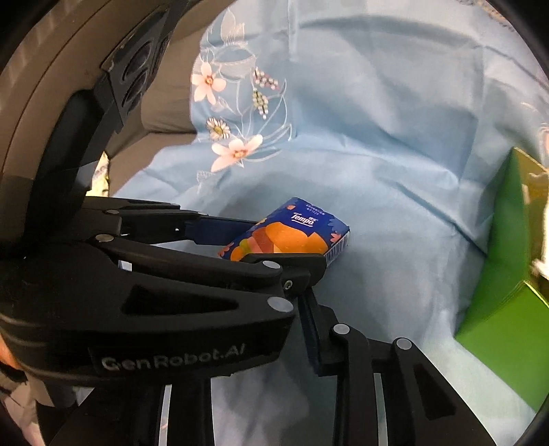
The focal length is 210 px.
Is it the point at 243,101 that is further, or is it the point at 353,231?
the point at 243,101

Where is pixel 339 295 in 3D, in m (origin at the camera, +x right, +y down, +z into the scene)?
(0.046, 0.042, 0.136)

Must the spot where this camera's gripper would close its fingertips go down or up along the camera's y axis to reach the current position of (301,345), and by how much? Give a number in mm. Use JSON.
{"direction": "down", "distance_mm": 32}

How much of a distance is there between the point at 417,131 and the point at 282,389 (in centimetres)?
27.4

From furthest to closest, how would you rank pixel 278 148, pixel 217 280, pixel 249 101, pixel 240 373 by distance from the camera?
pixel 249 101, pixel 278 148, pixel 240 373, pixel 217 280

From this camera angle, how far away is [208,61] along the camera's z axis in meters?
0.301

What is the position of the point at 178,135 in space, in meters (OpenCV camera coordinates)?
(-0.263, -0.277, 0.504)

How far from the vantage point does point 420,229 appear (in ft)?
0.496

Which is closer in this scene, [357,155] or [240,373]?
[240,373]

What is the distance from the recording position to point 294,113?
11.44 inches

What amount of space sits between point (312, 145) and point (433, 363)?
0.291 m

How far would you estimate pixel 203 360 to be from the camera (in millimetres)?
38

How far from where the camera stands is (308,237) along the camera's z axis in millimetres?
121

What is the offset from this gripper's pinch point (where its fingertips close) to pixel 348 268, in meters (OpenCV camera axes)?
(0.054, -0.011, 0.019)

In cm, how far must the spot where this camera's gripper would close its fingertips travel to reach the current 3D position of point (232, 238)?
4.6

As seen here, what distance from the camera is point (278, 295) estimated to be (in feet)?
0.223

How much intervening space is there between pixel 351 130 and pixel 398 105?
0.079 metres

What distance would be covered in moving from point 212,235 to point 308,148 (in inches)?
8.00

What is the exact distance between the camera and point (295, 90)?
259 millimetres

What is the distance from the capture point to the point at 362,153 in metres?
0.248

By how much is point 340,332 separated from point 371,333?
6.0cm

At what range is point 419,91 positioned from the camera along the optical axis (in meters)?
0.144

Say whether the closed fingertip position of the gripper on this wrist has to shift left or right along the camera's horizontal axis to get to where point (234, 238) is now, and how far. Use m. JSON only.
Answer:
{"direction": "left", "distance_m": 0.028}

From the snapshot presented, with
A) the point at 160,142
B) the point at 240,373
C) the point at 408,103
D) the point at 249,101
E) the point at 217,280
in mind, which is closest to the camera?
the point at 217,280

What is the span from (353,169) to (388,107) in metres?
0.092

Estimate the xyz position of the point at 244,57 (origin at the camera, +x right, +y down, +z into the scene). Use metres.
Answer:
(-0.048, -0.308, 0.271)

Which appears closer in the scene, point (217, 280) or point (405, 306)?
point (217, 280)
